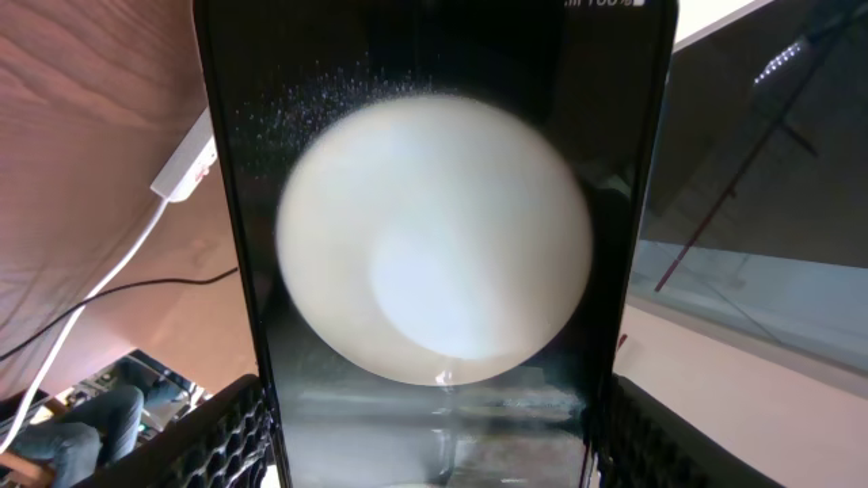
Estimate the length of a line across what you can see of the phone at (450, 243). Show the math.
True size ≈ 7.1 cm
Opposite edges: (236, 243), (634, 243)
Size in pixels = 634 - 236 = 398 px
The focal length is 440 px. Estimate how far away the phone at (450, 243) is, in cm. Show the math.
Depth = focal length · true size / size in pixels = 440 · 7.1 / 398 = 7.8 cm
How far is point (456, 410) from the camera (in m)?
0.09
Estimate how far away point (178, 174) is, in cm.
49.9
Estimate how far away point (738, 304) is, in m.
2.71
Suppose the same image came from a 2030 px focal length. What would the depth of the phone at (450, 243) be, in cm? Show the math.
Depth = focal length · true size / size in pixels = 2030 · 7.1 / 398 = 36.2 cm
